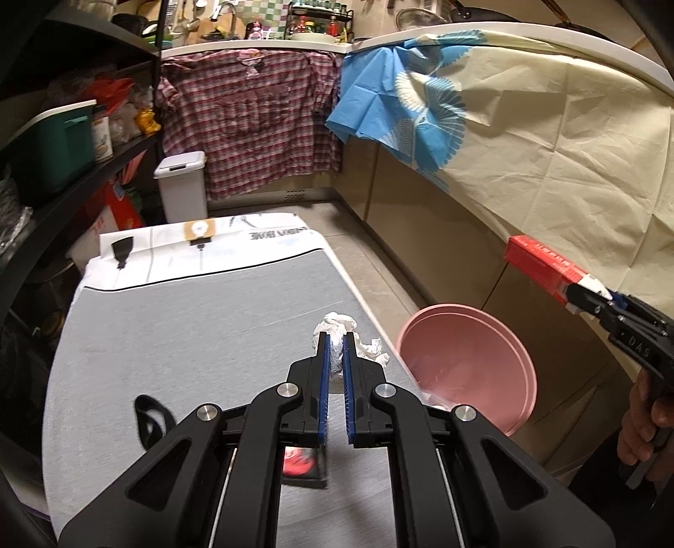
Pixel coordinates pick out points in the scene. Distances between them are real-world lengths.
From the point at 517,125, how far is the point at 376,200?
620 mm

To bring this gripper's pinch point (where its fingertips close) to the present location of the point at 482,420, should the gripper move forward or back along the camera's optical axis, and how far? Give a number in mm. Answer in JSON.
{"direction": "back", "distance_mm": 77}

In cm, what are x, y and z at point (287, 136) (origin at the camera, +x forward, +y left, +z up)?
(101.9, 22.0, 61.0)

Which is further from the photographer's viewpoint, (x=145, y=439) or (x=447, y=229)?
(x=447, y=229)

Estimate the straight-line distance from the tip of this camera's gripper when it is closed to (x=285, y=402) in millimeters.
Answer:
66

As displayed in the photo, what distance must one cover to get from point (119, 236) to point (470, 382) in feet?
2.466

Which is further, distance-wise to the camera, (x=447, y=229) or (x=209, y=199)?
(x=209, y=199)

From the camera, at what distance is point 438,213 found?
63.3 centimetres

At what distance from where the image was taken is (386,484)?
0.173m

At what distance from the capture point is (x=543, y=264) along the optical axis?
0.611ft

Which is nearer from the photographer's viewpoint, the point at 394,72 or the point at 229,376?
the point at 229,376

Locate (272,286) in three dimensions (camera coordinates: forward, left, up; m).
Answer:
(0.359, 0.092, -0.016)

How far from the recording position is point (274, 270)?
38.6 centimetres

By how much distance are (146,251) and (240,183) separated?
2.576ft

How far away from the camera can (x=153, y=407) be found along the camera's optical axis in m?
0.179

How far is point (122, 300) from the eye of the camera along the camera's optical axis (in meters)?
0.291

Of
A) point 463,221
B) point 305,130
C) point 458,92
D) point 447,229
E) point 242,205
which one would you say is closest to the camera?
point 458,92

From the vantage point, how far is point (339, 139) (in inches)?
41.65

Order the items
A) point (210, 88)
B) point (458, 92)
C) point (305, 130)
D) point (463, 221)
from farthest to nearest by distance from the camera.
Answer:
point (305, 130) → point (210, 88) → point (463, 221) → point (458, 92)

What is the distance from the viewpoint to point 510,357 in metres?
0.371

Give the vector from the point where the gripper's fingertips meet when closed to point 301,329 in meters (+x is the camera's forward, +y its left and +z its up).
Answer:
(0.175, 0.043, -0.031)

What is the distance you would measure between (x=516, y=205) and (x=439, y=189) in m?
0.276

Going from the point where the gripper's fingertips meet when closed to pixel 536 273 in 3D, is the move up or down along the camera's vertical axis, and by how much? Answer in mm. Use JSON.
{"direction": "up", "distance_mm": 36}

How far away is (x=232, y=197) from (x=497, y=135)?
1100mm

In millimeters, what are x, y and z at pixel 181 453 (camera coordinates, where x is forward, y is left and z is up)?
(45, 39, -45)

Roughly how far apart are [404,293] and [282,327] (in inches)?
24.91

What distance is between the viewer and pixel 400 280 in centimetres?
91.5
